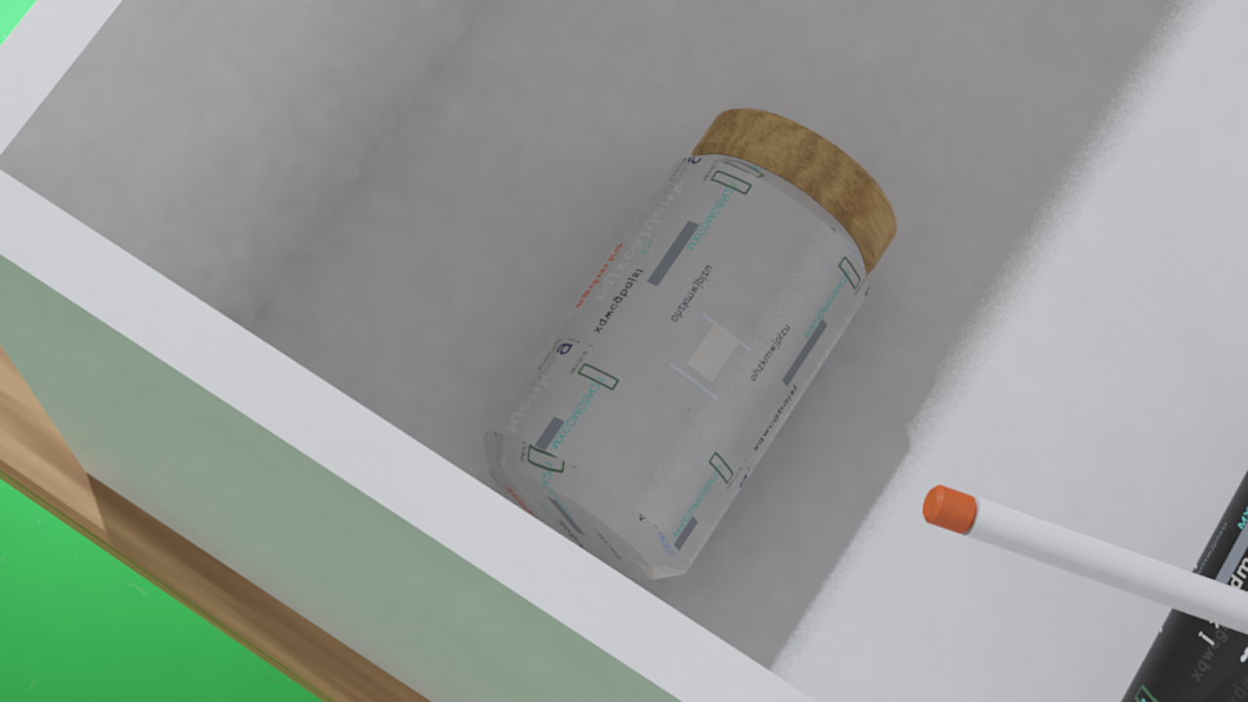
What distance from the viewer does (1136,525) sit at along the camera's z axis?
25.64 inches

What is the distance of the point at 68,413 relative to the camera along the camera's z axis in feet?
1.843

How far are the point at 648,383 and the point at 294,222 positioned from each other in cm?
11.0

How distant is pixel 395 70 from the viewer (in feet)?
2.097

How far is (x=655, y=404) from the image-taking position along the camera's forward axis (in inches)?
23.22

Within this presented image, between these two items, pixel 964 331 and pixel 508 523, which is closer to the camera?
pixel 508 523

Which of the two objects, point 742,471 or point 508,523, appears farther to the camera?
point 742,471

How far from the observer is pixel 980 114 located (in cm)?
68.2

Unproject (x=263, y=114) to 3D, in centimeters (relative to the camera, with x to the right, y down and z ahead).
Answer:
(-8.3, -5.4, 55.9)

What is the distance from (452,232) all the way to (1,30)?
2.726ft

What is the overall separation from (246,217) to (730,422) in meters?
0.128

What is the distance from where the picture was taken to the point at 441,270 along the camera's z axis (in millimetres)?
660

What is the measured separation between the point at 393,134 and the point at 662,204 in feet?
0.306

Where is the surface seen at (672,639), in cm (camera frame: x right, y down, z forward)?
(0.8, 4.9, 41.7)

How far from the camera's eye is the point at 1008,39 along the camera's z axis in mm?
689

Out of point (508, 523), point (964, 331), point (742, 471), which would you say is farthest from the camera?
point (964, 331)

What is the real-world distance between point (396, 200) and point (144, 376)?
22.0 centimetres

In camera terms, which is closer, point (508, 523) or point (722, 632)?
point (508, 523)

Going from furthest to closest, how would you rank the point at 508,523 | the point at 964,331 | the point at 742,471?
the point at 964,331
the point at 742,471
the point at 508,523

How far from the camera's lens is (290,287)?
65.7 cm

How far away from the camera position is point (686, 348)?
59.4cm

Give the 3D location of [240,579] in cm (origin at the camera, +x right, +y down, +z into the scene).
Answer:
(-10.0, 6.0, 63.7)

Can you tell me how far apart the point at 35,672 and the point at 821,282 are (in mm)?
818
